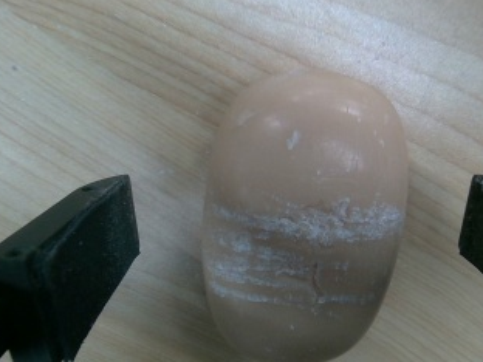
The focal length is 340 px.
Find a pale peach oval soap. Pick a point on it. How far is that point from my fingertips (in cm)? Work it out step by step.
Where the fingertips would meet: at (306, 195), depth ≈ 11.2 cm
Pale peach oval soap: at (305, 195), depth ≈ 7.5 cm
Ahead = object depth − fingertip depth = 7.5 − 11.2 = -3.7 cm
Right of the fingertips ≈ -0.3 cm
Down from the fingertips ≈ -0.2 cm
Distance = √(ahead² + right² + down²) = √((-3.7)² + (-0.3)² + (-0.2)²) = 3.7 cm
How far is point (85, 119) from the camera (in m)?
0.104
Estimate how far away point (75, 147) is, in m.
0.106
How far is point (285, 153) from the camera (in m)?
0.074
